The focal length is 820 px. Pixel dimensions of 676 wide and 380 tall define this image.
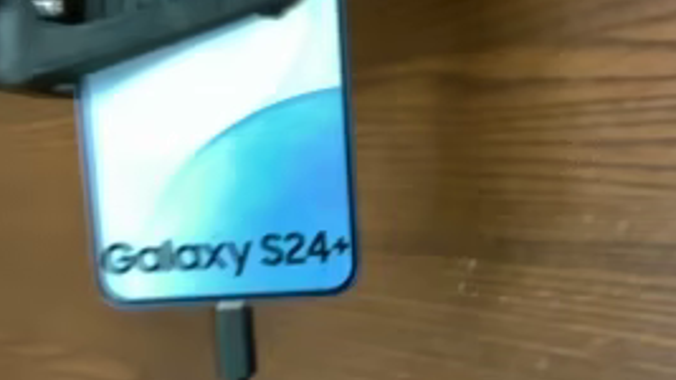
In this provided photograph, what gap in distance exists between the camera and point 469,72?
337 mm

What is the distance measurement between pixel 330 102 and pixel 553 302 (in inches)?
5.38

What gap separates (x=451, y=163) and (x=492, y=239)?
3.6 cm

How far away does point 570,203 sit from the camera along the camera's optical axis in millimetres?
305

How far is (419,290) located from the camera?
0.353 m

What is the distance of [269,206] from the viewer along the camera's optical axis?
226 mm

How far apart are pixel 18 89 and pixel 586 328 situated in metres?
0.208

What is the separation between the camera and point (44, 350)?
0.593m

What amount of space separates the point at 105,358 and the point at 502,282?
1.019 ft

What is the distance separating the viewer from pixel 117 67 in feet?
0.751

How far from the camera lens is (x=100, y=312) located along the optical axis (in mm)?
534

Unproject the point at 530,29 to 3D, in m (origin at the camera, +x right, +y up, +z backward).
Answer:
(0.072, 0.060, -0.318)

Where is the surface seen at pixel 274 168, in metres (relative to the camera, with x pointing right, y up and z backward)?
(-0.017, 0.005, -0.225)

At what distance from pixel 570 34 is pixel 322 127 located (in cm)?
12.8

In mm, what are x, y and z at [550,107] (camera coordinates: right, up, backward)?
(79, 30, -312)

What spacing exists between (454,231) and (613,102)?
0.270 ft

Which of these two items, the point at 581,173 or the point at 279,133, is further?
the point at 581,173

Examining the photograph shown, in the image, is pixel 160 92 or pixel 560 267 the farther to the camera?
pixel 560 267

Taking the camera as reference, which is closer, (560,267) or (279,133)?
(279,133)

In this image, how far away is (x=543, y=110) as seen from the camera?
1.031 feet

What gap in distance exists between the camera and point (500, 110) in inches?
12.88
